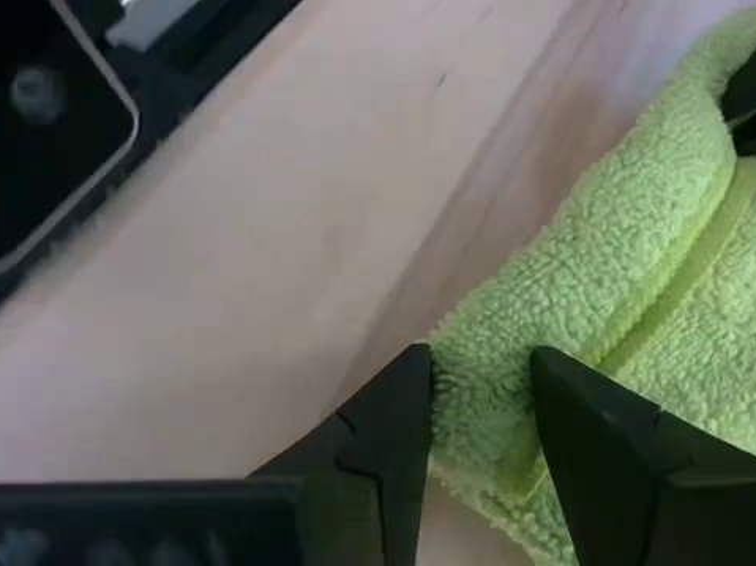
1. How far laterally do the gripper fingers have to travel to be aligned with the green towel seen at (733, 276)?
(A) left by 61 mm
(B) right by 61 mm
B
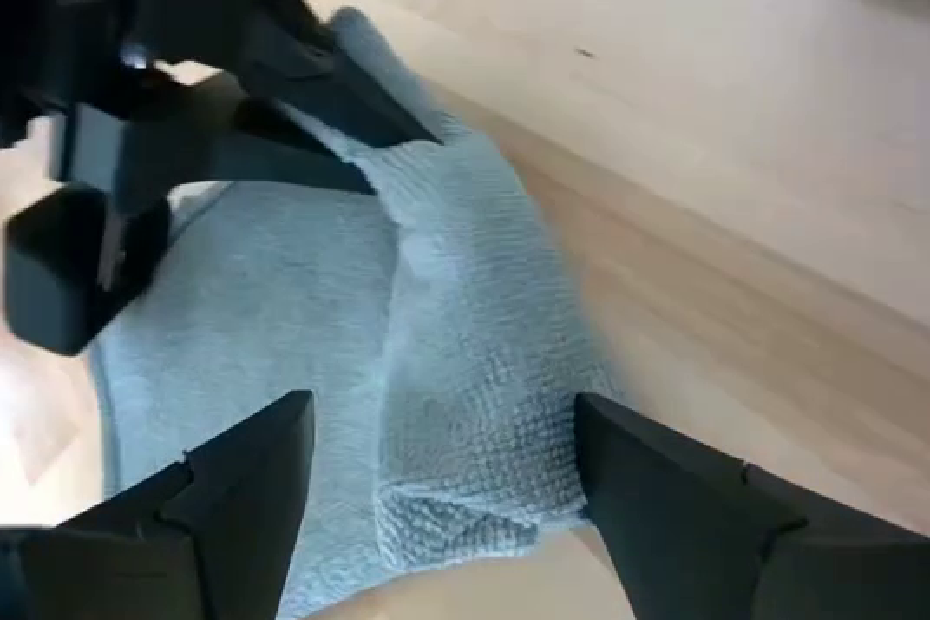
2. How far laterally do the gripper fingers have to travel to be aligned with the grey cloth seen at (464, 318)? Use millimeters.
right by 6 mm
